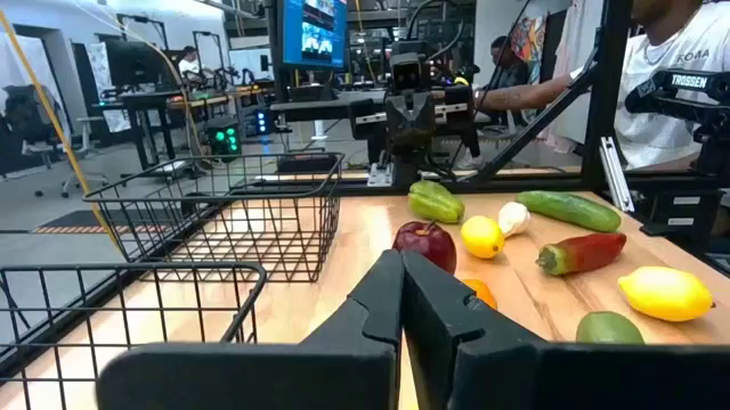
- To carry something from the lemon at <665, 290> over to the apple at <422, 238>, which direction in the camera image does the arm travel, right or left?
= left
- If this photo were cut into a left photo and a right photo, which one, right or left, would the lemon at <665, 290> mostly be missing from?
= left
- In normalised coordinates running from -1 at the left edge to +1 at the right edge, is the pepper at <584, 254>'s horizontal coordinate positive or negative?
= positive
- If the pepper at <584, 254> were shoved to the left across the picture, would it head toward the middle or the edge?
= the middle
